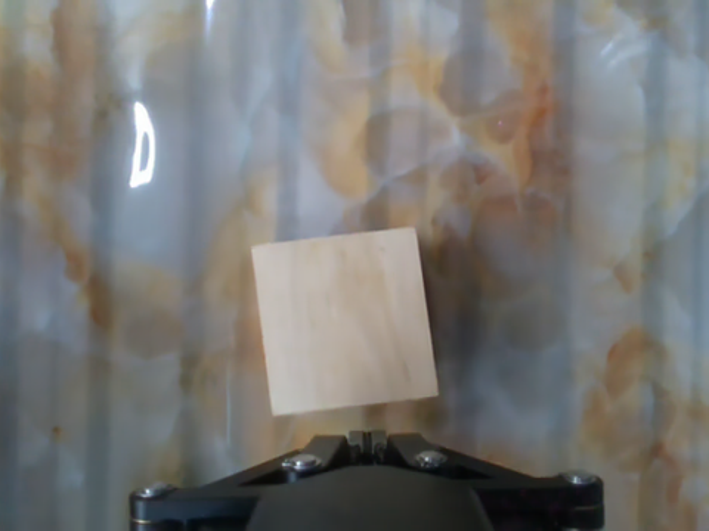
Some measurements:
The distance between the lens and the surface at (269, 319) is 233 millimetres.
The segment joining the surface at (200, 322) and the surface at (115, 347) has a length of 38 millimetres.
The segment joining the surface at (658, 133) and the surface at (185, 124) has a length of 205 millimetres.
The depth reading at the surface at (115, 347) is 295 millimetres.
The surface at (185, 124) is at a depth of 293 millimetres.
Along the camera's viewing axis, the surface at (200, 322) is 294 millimetres out.
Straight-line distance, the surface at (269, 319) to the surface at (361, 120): 105 millimetres.
